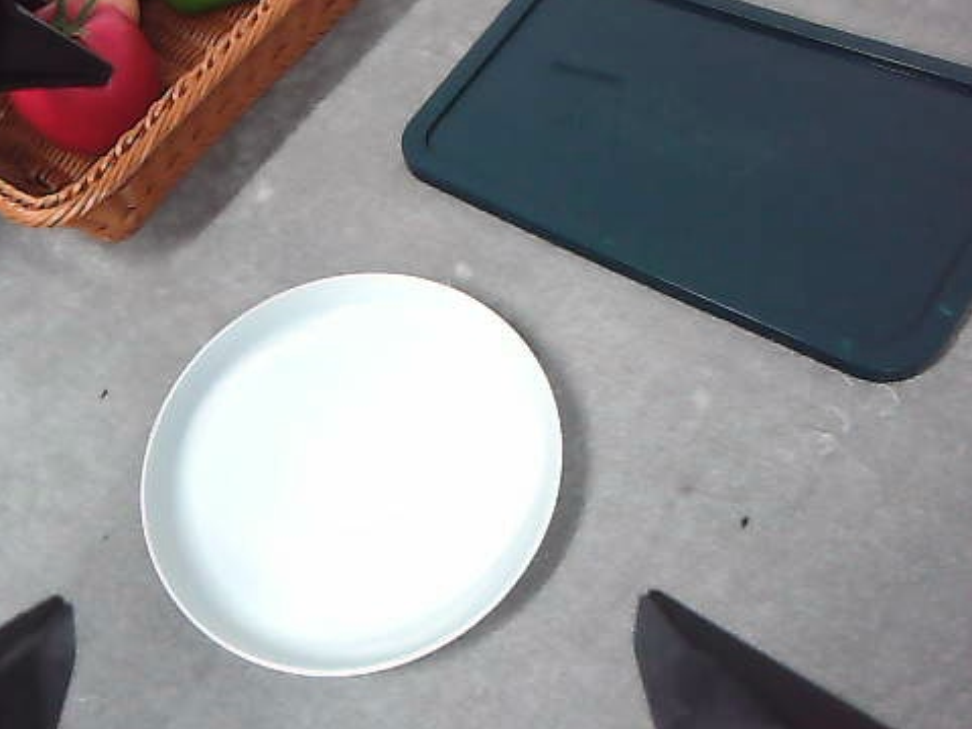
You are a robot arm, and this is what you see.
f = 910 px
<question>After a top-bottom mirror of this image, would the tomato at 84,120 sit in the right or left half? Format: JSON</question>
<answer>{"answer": "left"}</answer>
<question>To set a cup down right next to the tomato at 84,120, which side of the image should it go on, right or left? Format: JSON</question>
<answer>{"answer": "left"}</answer>
